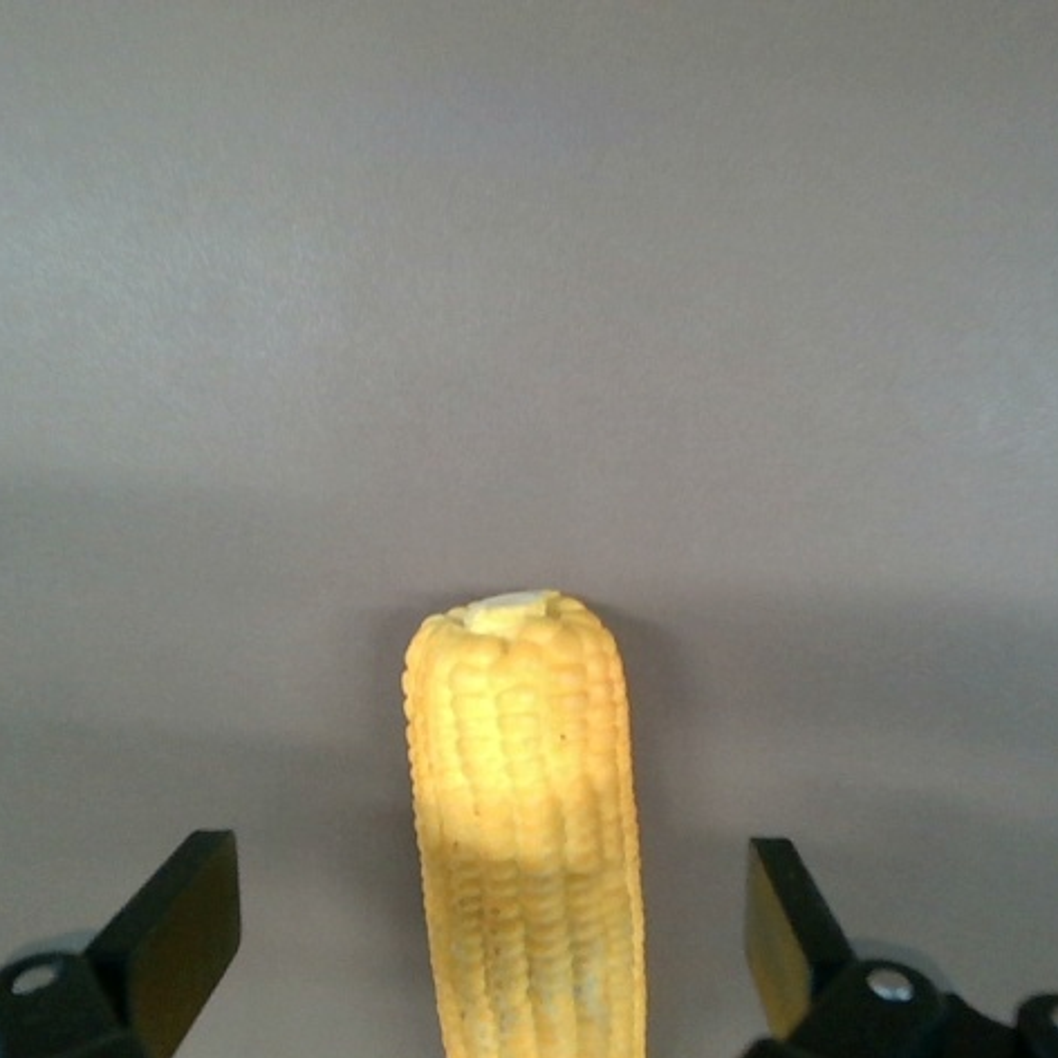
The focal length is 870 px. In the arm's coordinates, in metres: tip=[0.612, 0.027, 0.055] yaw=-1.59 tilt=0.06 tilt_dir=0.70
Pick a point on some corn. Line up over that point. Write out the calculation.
Corn: pixel (525, 808)
Spot straight below the gripper: (506, 826)
Offset right in the picture ≈ 0.004 m
Offset up in the picture ≈ 0.004 m
Picture right, in the arm's axes = (cos(yaw), sin(yaw)) = (cos(-1.59), sin(-1.59)) = (-0.019, -1.000)
Picture up, in the arm's axes = (-sin(yaw), cos(yaw)) = (1.000, -0.019)
Move = offset right × picture right + offset up × picture up = 0.004 × (-0.019, -1.000) + 0.004 × (1.000, -0.019) = (0.004, -0.004) m
Goal = tip + move = (0.612, 0.027) + (0.004, -0.004) = (0.616, 0.023) m
Distance to move = √(0.004² + (-0.004)²) = 0.006 m
Lined up already (within 0.02 m)? 0.006 < 0.02, so yes
